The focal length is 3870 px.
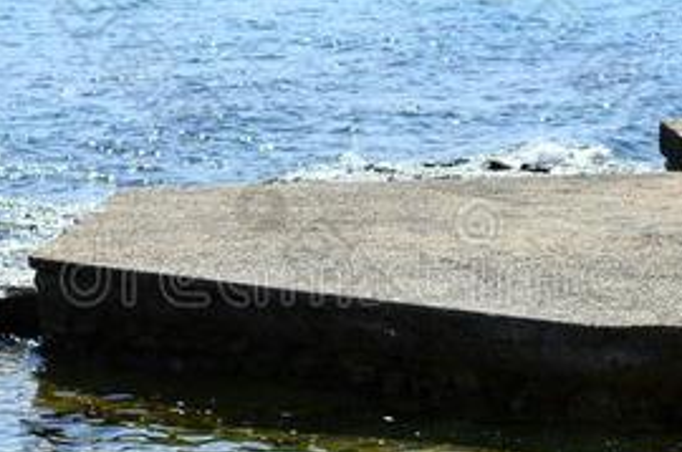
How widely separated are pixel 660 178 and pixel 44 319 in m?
5.29

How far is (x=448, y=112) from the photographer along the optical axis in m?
43.4

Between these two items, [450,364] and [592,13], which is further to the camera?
[592,13]

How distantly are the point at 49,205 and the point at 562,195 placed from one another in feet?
30.0

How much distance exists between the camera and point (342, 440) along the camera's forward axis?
18538mm

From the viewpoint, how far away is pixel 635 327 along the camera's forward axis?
60.3 ft

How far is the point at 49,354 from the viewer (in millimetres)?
21607

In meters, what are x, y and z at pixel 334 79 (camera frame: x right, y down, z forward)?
(-0.08, -1.89, 49.97)

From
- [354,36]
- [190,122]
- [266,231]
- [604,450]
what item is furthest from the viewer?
[354,36]

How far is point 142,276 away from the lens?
20.5m

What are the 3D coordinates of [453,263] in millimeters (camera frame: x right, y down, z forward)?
(603, 203, 20766)

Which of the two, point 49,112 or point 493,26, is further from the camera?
point 493,26

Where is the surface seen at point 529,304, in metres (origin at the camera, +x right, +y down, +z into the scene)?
(0.93, 0.39, 19.17)

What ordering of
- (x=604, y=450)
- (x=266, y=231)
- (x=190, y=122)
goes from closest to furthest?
(x=604, y=450), (x=266, y=231), (x=190, y=122)

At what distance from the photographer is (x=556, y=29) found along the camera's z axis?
209ft

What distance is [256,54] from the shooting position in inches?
2216

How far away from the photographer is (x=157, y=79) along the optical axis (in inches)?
1996

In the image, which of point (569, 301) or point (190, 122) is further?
point (190, 122)

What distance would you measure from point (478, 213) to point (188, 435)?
15.0 feet

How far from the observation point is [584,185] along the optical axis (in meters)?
24.8

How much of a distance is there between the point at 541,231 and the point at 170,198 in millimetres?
3135

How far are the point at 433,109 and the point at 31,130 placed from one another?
15.9ft

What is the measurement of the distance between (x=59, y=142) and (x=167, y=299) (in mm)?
19821
